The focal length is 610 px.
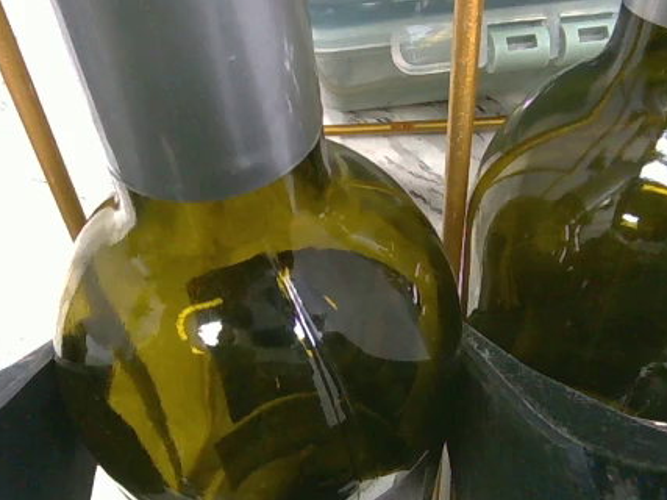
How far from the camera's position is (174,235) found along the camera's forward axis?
91 millimetres

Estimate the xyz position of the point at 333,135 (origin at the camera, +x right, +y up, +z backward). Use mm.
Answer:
(0, 53, -283)

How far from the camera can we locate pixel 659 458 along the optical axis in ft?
0.224

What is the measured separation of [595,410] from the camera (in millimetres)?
90

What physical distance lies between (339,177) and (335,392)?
3.5 cm

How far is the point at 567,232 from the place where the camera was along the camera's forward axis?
0.359 ft

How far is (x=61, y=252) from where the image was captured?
282mm

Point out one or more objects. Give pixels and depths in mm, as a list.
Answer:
- wine rack (472, 63): 112 mm
- wine bottle (255, 328): 92 mm

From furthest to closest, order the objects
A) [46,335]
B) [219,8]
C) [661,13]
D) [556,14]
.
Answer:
[46,335] > [556,14] > [661,13] > [219,8]

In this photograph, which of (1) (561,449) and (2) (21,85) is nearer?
(1) (561,449)

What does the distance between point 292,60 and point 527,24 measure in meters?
0.114

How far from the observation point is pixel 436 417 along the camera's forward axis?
0.115 m

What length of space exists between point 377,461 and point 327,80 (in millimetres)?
172

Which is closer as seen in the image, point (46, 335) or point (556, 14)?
point (556, 14)

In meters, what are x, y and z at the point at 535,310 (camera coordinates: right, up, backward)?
(0.038, -0.011, -0.118)

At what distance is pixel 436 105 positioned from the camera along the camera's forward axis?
0.934 feet

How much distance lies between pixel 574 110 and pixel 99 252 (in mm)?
87

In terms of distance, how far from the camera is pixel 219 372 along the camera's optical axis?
9.3 centimetres
